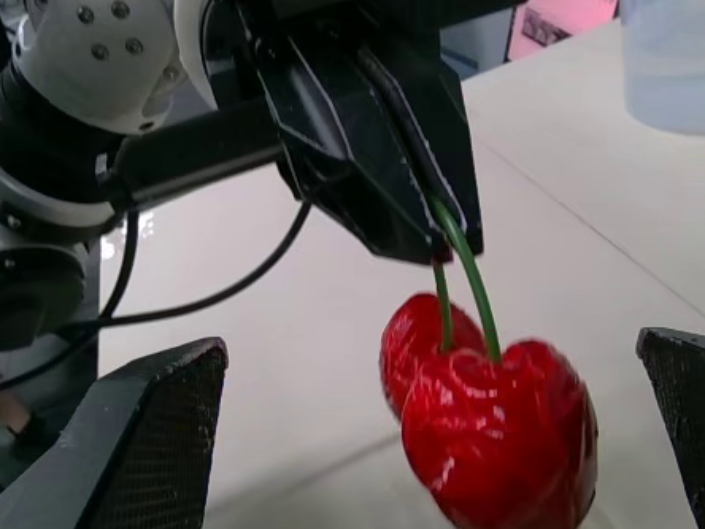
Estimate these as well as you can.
Relative to the camera, pixel <86, 7> sits at a depth of 19.9 centimetres.
The photo places pixel <56, 62> at a depth of 21.1 centimetres.
Seen from the camera, pixel <334, 455> lies at a depth of 35.1 centimetres.
The distance from the camera to pixel <434, 455> is 8.6 centimetres.
